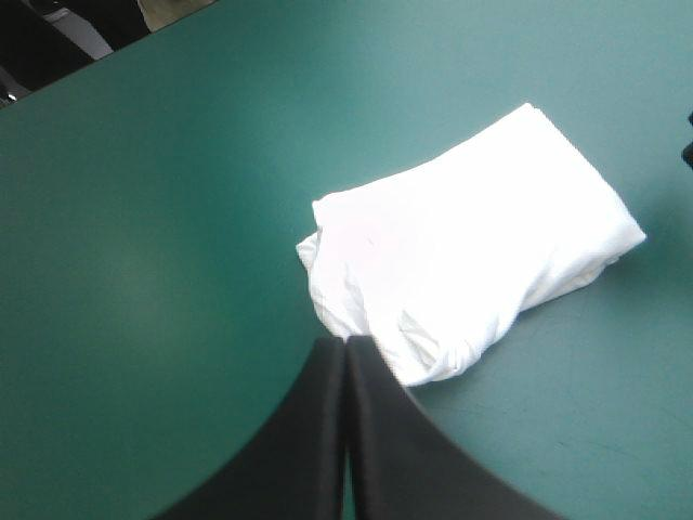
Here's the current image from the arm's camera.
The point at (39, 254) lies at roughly 53.5 centimeters from the camera.
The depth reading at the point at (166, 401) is 45.3 centimeters.
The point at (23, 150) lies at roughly 59.0 centimeters from the camera.
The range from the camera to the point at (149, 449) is 44.1 centimeters.
